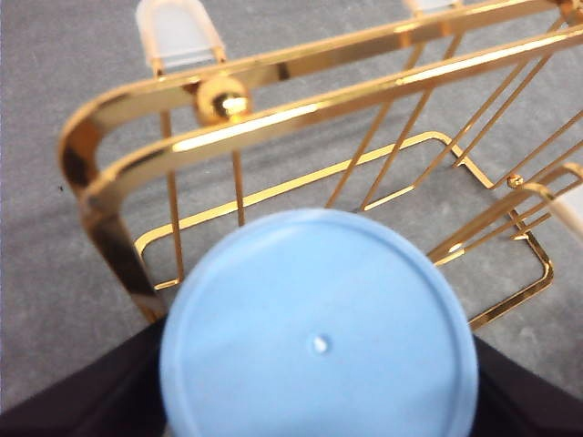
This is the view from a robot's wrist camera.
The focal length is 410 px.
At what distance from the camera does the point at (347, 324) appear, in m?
0.082 m

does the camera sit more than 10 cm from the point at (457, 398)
no

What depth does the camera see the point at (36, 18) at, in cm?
29.4 cm

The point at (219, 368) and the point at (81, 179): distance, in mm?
44 mm

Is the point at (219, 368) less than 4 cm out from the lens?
no

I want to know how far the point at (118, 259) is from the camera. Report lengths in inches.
3.8 in

